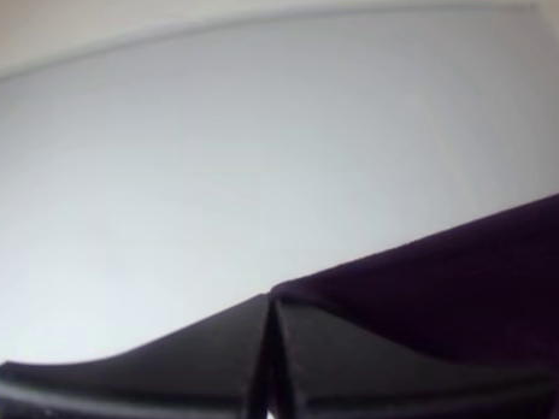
Q: the depth at point x=295, y=253 in millimetres? No need to be exact.
A: Roughly 695 mm
Q: What distance separates point x=7, y=205 from point x=98, y=24 in millimetres? No need to be exact.
A: Roughly 395 mm
Q: is point x=256, y=11 closer than 600 mm to the camera
A: No
Q: Report the depth value at point x=98, y=24. Report lengths in millimetres. No need to be exact.
A: Roughly 710 mm
Q: Taking 1300 mm as the threshold, is point x=212, y=201 beyond it from the camera?
A: No
Q: distance camera point x=270, y=19
Report lengths in millimetres. No need to be exact.
A: Roughly 748 mm
Q: What is the distance between point x=270, y=19 and point x=295, y=253, measured point to point in millimetres? No need to be exact.
A: Roughly 447 mm
